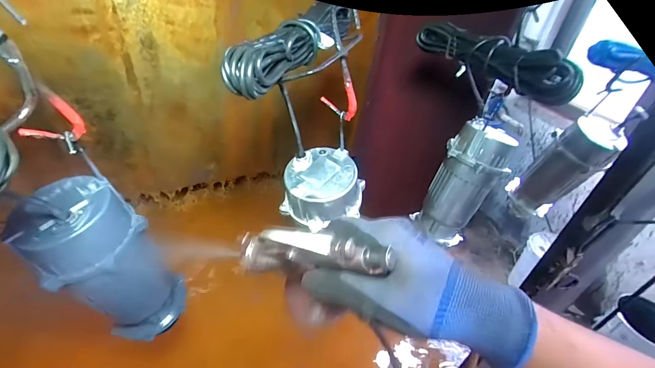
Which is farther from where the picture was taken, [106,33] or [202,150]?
[202,150]

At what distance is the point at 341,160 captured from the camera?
639 mm

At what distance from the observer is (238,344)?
1.146m

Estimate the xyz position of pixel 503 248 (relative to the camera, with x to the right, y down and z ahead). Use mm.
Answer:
(1263, 465, 2434)

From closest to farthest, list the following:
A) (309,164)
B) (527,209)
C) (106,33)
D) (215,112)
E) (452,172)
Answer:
(309,164) → (452,172) → (106,33) → (527,209) → (215,112)

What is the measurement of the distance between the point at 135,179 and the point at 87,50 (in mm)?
521

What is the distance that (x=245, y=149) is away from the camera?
1.611 m

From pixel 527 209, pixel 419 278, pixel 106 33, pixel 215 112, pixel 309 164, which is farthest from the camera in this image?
pixel 215 112

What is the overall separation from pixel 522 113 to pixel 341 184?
7.738ft

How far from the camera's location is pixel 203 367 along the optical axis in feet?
3.606

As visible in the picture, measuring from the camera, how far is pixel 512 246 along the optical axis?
2424 millimetres

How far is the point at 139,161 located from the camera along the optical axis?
1310mm

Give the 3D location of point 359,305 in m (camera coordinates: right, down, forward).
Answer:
(0.023, 0.086, 0.238)

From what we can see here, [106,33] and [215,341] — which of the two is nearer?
[106,33]

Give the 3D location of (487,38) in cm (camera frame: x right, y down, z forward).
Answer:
(30.8, -27.9, 65.1)

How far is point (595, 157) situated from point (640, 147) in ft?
1.479

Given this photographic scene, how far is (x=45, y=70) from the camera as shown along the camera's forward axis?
38.74 inches

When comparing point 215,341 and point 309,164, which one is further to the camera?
point 215,341

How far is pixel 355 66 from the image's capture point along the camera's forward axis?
4.826 ft

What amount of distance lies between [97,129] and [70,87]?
0.527 ft

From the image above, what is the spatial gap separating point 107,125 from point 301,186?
92.7cm

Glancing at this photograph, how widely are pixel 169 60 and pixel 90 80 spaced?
0.791 feet

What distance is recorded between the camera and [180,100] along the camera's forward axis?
121.9 centimetres
